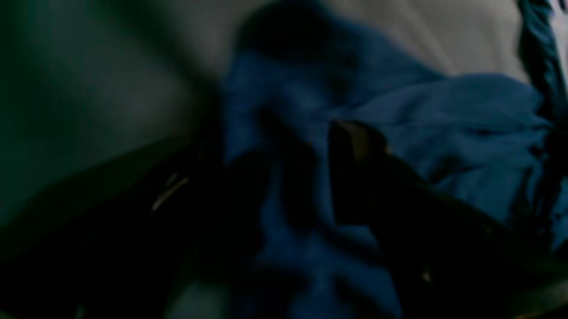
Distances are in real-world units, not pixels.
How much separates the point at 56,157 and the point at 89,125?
16 mm

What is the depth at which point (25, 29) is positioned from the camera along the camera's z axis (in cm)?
7.8

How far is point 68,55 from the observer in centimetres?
8.4

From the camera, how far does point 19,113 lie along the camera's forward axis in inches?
3.12

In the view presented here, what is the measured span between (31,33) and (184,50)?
0.158 feet

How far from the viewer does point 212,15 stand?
0.344 feet

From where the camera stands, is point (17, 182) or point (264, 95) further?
point (264, 95)

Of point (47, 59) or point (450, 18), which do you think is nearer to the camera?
point (47, 59)

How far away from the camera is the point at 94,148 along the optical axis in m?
0.090

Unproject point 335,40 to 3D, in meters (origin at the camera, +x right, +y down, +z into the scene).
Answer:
(0.027, -0.070, 0.137)

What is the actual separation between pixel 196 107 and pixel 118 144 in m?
0.033

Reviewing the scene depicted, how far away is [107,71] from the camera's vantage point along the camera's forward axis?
3.52 inches

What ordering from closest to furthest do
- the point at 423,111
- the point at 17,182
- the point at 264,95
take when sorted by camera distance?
1. the point at 17,182
2. the point at 264,95
3. the point at 423,111

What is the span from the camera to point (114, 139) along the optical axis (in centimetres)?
9.2

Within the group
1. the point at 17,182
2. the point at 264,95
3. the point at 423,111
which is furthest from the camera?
the point at 423,111

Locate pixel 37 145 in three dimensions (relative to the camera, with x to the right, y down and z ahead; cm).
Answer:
(-8.7, -0.6, 8.2)

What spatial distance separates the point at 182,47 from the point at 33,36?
47 mm

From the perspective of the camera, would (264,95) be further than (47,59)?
Yes

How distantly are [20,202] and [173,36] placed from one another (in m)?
0.081

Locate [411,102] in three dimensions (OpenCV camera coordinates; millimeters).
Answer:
(84, -41, 165)

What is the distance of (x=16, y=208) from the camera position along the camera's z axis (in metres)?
0.081

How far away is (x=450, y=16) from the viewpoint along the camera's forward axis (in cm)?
19.6

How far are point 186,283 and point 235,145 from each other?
0.213 feet
